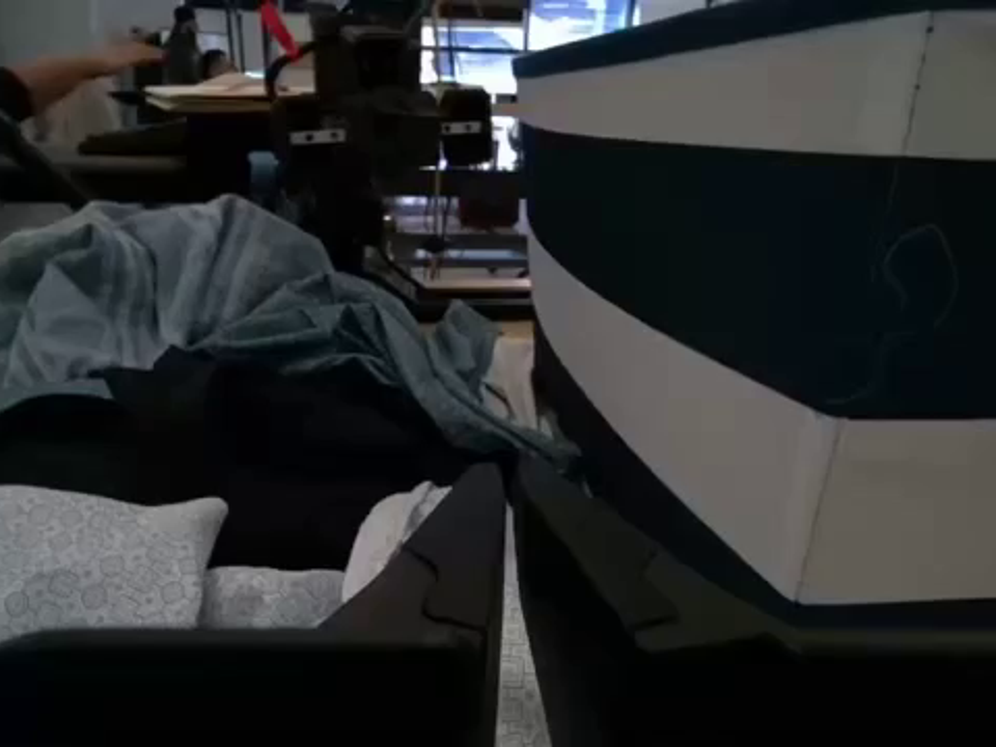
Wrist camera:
On which side of the white patterned garment near (13, 561) does the gripper appear in the picture, right or left?
(a) left (b) right
(b)
Relative to the white patterned garment near (13, 561), is the black garment near (299, 447) up or down in the image?
(a) down (b) up
(b)
Should the robot shift its gripper right or left to close the space between the gripper and the black garment near (299, 447)?
(a) left (b) right
(a)
